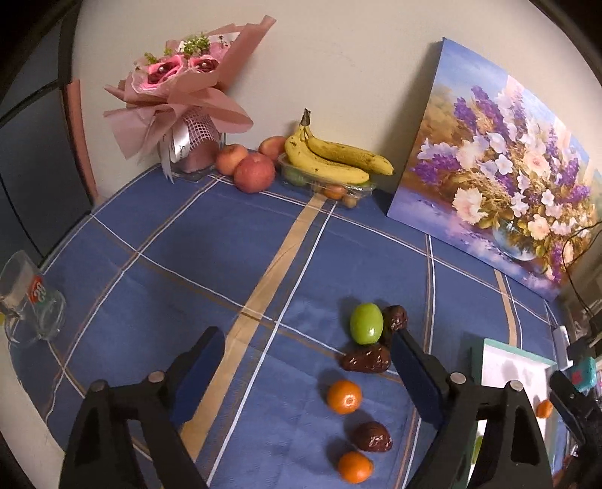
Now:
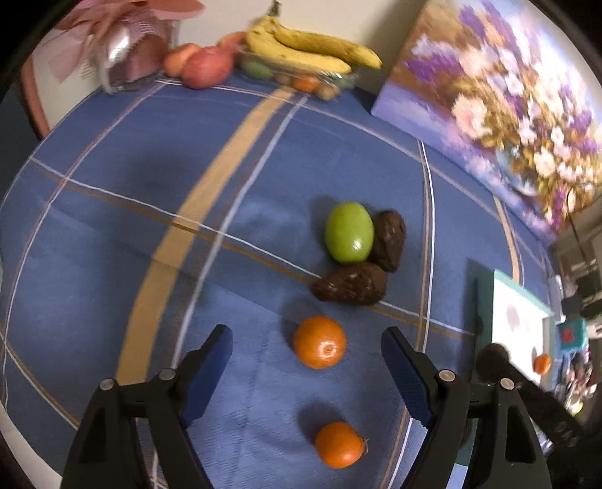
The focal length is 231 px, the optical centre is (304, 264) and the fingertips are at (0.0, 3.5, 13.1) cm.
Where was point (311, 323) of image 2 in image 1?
[339, 384]
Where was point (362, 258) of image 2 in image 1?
[374, 342]
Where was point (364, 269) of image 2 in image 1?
[376, 349]
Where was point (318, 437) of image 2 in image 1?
[339, 461]
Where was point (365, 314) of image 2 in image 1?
[376, 379]
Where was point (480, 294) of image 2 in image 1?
[473, 361]
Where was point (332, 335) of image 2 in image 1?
[353, 391]
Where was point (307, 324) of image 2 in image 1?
[336, 385]
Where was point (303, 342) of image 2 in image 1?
[333, 397]
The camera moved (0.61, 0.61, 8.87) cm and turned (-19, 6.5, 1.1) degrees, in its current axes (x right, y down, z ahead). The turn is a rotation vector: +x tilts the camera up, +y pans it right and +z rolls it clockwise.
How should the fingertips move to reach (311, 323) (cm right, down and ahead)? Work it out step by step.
Same point in image 1: (339, 384)
Lens distortion: too large to triangulate
Estimated depth ≈ 14.7 cm
Right of the camera ≈ 0.4 cm
Down from the camera ≈ 3.9 cm
Offset = (right, down, depth) - fingertips = (0.4, 3.9, 14.7) - (0.0, 3.5, 13.1) = (0.4, 0.4, 1.6) cm
Between the fingers? maybe
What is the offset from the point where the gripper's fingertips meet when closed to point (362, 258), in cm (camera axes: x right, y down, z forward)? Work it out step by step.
Same point in image 1: (374, 342)
Lens distortion: too large to triangulate
Estimated depth ≈ 17.9 cm
Right of the camera = (x - centre x) · depth / focal length = (362 - 304) · 17.9 / 231 = 4.5 cm
Down from the camera = (y - centre y) · depth / focal length = (258 - 264) · 17.9 / 231 = -0.5 cm
Offset = (right, down, depth) - fingertips = (4.5, -0.5, 17.9) - (0.0, 3.5, 13.1) = (4.5, -4.0, 4.8) cm
Between the fingers? no
